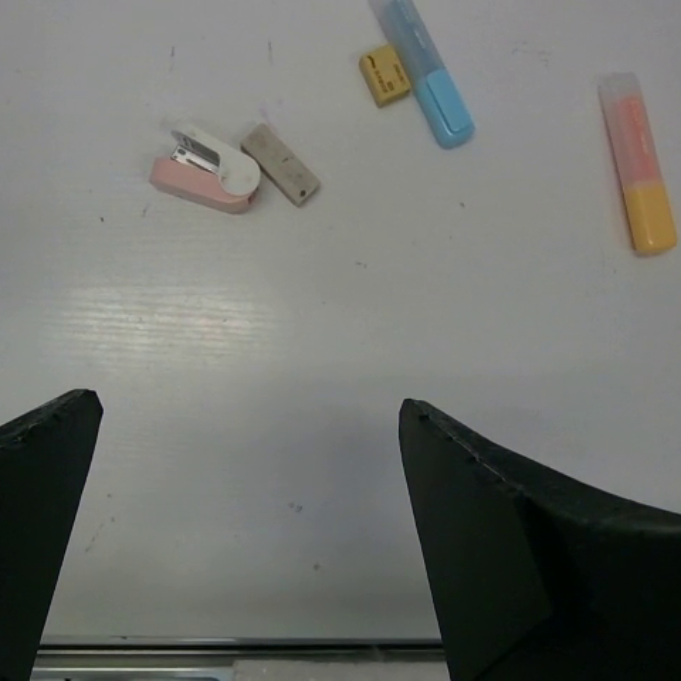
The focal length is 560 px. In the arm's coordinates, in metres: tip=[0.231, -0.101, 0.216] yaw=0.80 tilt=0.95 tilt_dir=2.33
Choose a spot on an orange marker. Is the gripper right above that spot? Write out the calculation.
Orange marker: at (654, 234)
Going straight down, the gripper lands at: (243, 394)
Error right in the picture ≈ 0.257 m
Error up in the picture ≈ 0.102 m
Picture right, in the arm's axes = (cos(yaw), sin(yaw)) = (cos(0.80), sin(0.80)) = (0.697, 0.717)
Picture up, in the arm's axes = (-sin(yaw), cos(yaw)) = (-0.717, 0.697)
Move = error right × picture right + error up × picture up = 0.257 × (0.697, 0.717) + 0.102 × (-0.717, 0.697) = (0.106, 0.255) m
Target = tip + move = (0.231, -0.101) + (0.106, 0.255) = (0.337, 0.154) m
Distance to move = √(0.106² + 0.255²) = 0.276 m
Lined up (within 0.02 m)? 0.276 ≥ 0.02, so no
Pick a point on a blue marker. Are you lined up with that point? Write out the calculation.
Blue marker: at (436, 92)
Going straight down, the gripper lands at: (243, 394)
Error right in the picture ≈ 0.119 m
Error up in the picture ≈ 0.190 m
Picture right, in the arm's axes = (cos(yaw), sin(yaw)) = (cos(0.80), sin(0.80)) = (0.697, 0.717)
Picture up, in the arm's axes = (-sin(yaw), cos(yaw)) = (-0.717, 0.697)
Move = error right × picture right + error up × picture up = 0.119 × (0.697, 0.717) + 0.190 × (-0.717, 0.697) = (-0.053, 0.218) m
Target = tip + move = (0.231, -0.101) + (-0.053, 0.218) = (0.178, 0.117) m
Distance to move = √((-0.053)² + 0.218²) = 0.224 m
Lined up (within 0.02 m)? 0.224 ≥ 0.02, so no
